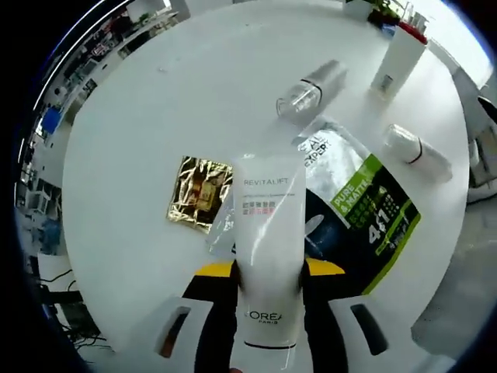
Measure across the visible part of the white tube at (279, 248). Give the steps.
True size ≈ 4.2 cm
Endpoints: (237, 248), (304, 248)
Apparent size = 304 − 237 = 67 px
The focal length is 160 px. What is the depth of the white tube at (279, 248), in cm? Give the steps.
Distance = focal length × true size / apparent size = 160 × 4.2 / 67 = 10.0 cm
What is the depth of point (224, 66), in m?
0.196
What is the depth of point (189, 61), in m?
0.213
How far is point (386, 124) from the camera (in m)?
0.154
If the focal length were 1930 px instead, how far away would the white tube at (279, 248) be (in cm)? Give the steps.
Distance = focal length × true size / apparent size = 1930 × 4.2 / 67 = 121.0 cm
